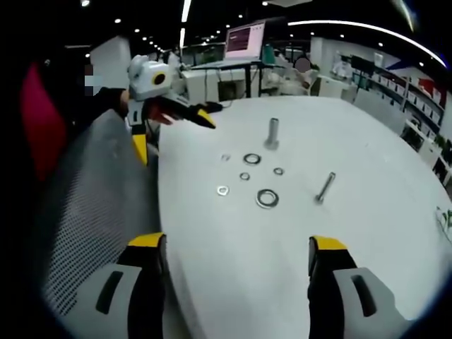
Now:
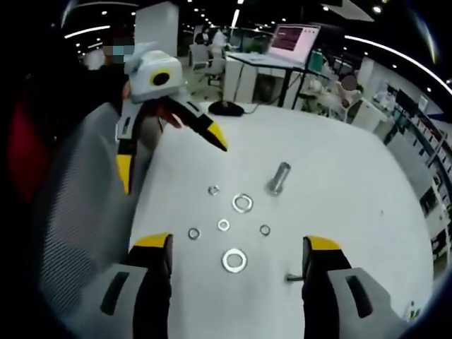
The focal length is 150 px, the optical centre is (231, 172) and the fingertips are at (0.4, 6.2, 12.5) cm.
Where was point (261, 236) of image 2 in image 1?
[278, 175]
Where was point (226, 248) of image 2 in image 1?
[254, 191]
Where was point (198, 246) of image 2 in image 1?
[230, 197]
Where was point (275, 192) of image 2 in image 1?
[274, 145]
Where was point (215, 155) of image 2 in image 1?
[213, 136]
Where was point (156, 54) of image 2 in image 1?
[151, 62]
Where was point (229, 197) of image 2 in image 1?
[239, 158]
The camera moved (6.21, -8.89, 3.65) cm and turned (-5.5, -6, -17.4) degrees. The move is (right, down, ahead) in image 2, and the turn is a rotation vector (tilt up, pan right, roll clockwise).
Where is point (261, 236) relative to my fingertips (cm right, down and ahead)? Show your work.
Same point in image 1: (278, 175)
Lens distortion: too large to triangulate
Depth ≈ 21.5 cm
Right of the camera ≈ 4.7 cm
Down from the camera ≈ 9.9 cm
Offset = (right, down, depth) - fingertips = (4.7, 9.9, 21.5) - (0.4, 6.2, 12.5) = (4.3, 3.7, 9.0) cm
Would closing now pinch that exact spot? no
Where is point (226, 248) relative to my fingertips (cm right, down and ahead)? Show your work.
Same point in image 1: (254, 191)
Lens distortion: too large to triangulate
Depth ≈ 19.9 cm
Right of the camera ≈ -0.8 cm
Down from the camera ≈ 11.0 cm
Offset = (right, down, depth) - fingertips = (-0.8, 11.0, 19.9) - (0.4, 6.2, 12.5) = (-1.2, 4.8, 7.4) cm
Would closing now pinch that exact spot? no
